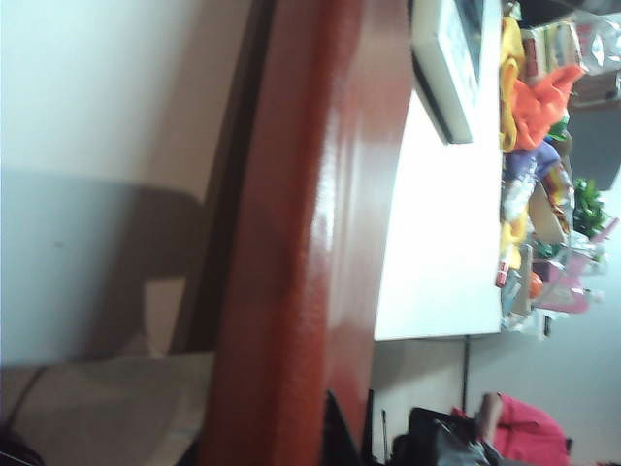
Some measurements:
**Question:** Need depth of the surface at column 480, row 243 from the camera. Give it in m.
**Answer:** 0.692 metres.

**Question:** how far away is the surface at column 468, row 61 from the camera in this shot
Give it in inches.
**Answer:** 15.3 inches.

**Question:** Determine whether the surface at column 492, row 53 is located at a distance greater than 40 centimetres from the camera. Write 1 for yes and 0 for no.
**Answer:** 1

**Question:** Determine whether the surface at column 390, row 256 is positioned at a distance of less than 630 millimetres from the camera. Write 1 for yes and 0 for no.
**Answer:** 1

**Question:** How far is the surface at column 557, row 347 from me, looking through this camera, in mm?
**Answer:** 3719 millimetres.

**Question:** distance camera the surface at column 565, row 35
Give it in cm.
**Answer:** 86.8 centimetres.

